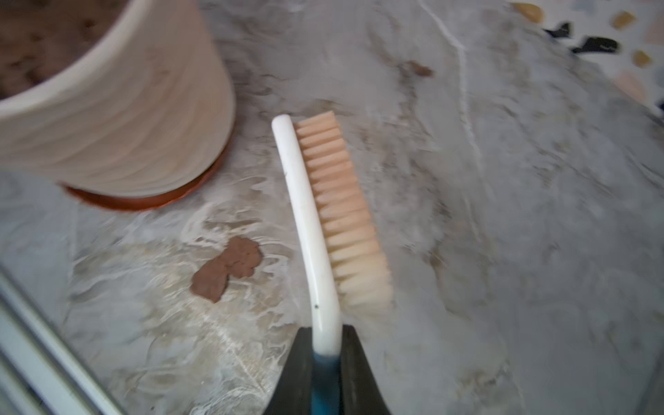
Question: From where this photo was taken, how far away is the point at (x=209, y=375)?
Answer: 245 millimeters

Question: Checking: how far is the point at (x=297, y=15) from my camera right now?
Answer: 338 millimeters

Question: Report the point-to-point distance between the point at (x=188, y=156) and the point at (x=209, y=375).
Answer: 212 millimeters

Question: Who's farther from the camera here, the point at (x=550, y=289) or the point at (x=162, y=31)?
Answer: the point at (x=550, y=289)

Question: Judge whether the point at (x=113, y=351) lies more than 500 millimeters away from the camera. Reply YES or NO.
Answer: NO

